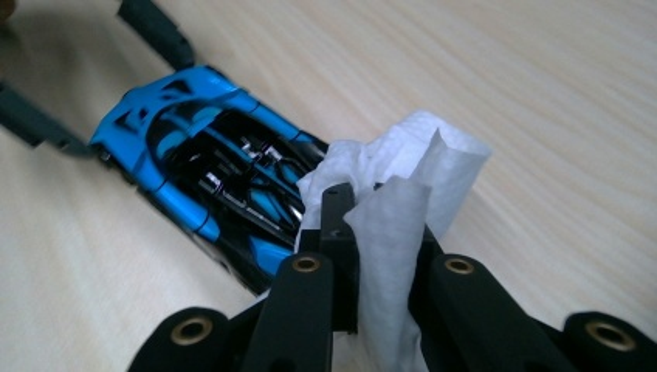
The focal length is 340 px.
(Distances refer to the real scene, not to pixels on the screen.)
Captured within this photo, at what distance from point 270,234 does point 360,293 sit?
0.180ft

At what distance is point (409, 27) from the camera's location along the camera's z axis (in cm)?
22.1

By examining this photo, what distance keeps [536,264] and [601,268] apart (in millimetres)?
28

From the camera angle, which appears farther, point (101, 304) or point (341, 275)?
point (101, 304)

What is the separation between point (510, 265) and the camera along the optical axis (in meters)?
0.144

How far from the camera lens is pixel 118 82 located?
0.190 metres

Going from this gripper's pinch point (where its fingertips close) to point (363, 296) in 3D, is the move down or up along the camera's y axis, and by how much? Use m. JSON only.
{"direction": "down", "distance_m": 0.019}

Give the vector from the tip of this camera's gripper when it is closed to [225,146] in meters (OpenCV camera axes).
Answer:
(-0.052, -0.023, 0.031)

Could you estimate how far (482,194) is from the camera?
0.528 feet

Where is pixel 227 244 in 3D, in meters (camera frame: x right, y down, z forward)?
(-0.038, 0.022, 0.128)

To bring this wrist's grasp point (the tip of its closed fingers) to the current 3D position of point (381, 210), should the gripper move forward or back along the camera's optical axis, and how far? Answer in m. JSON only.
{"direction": "back", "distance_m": 0.040}

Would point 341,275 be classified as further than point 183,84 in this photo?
No

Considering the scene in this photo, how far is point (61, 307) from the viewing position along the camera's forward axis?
0.131 meters

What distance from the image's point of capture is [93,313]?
0.131 metres

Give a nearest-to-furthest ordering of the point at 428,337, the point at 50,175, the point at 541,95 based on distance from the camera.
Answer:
the point at 428,337, the point at 50,175, the point at 541,95

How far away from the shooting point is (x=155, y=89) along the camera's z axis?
0.160 m

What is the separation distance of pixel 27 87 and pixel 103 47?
1.81 inches

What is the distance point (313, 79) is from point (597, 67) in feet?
0.577

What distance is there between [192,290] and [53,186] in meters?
0.088

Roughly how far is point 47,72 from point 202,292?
166mm

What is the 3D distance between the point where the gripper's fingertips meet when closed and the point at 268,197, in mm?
36

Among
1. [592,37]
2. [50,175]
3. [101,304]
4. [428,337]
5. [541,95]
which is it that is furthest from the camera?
[592,37]

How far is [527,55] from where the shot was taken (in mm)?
210

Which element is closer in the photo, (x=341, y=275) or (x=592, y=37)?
(x=341, y=275)

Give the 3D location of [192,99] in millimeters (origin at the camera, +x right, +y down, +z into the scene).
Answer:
(-62, -40, 155)

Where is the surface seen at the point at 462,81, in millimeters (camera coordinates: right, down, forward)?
(79, -61, 197)

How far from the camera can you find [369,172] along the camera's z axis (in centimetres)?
9.4
